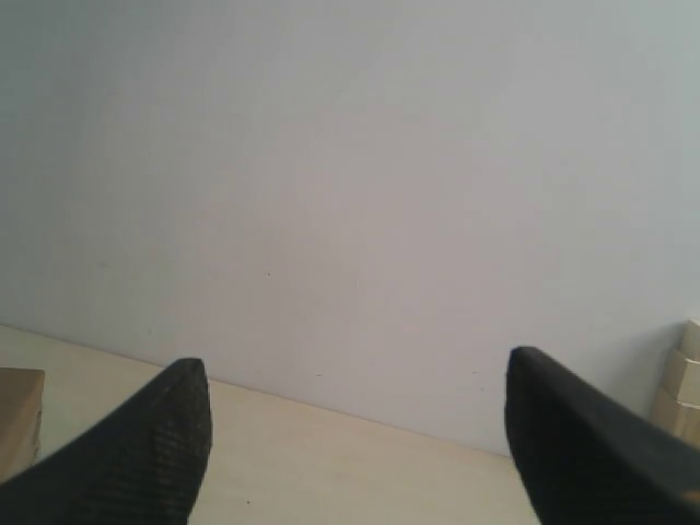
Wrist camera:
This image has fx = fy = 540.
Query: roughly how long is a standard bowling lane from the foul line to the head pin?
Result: about 60 feet, or 18 metres
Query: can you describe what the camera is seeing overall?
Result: a pale, mostly bare wall rises behind a light beige surface. two dark, blurry gripper fingers poke in from the bottom corners. there's a brownish boxy object at the left edge and some tan block-like shapes stacked at the right edge.
Query: The box at (x=20, y=420) is how far from the camera?
Result: Approximately 15.5 inches.
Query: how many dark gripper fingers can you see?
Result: two
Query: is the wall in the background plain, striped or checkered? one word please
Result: plain
